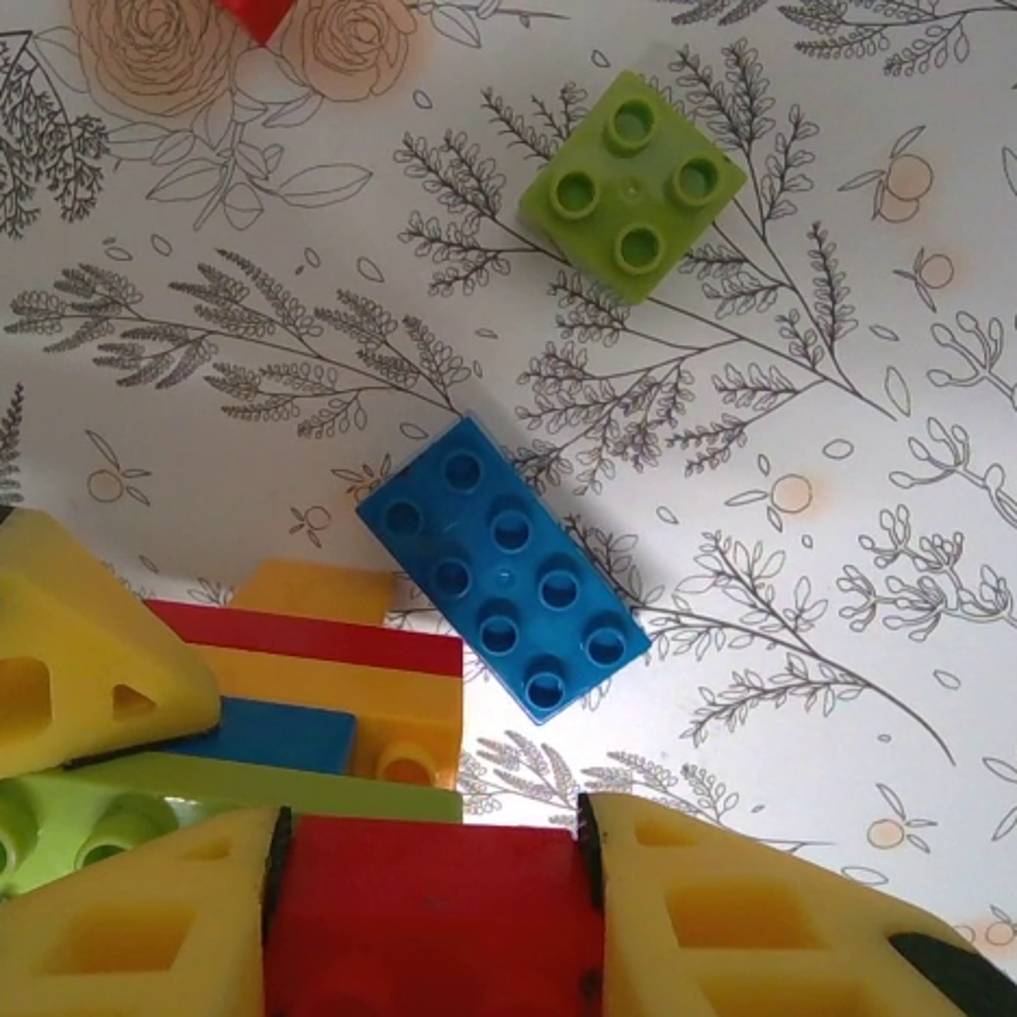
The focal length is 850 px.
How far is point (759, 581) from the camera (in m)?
0.196
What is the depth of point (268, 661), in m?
0.138
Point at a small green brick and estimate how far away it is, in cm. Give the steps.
Pixel: (635, 185)
Opposite edges: (568, 139), (694, 242)
Apparent size = √((694 - 568)² + (242 - 139)²) = 163 px
True size ≈ 3.1 cm
Depth = focal length · true size / apparent size = 850 · 3.1 / 163 = 16.2 cm
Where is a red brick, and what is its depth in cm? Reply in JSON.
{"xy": [433, 957], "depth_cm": 7.5}
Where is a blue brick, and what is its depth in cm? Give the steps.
Pixel: (503, 570)
Opposite edges: (411, 461), (599, 683)
Apparent size = √((599 - 411)² + (683 - 461)²) = 291 px
True size ≈ 6.3 cm
Depth = focal length · true size / apparent size = 850 · 6.3 / 291 = 18.4 cm
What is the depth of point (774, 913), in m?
0.070
